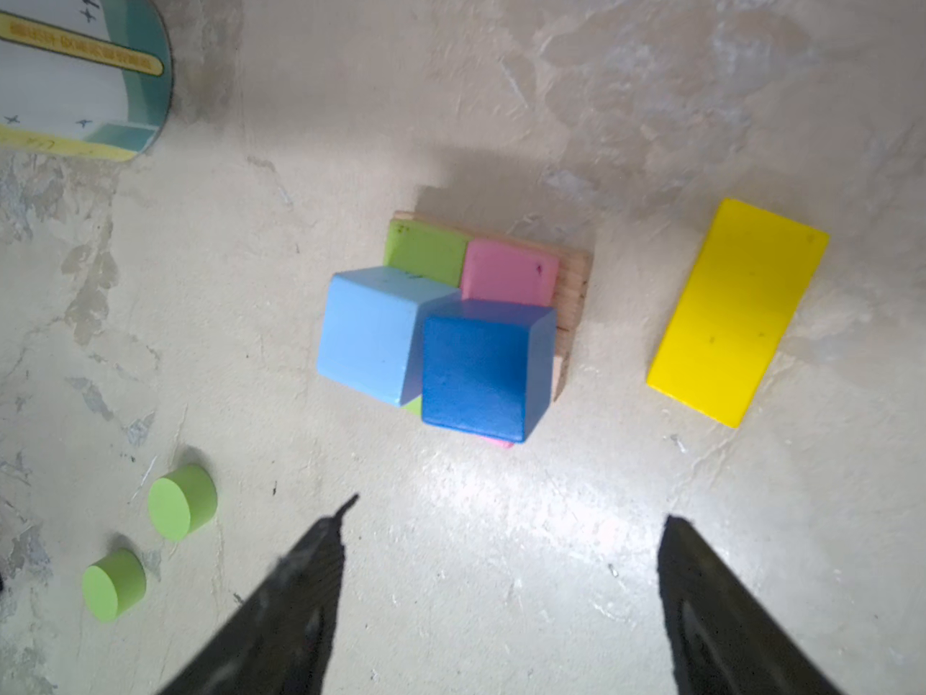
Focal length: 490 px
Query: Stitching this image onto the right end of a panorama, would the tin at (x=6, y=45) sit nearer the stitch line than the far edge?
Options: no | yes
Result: yes
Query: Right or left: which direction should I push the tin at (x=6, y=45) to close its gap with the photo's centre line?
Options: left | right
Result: right
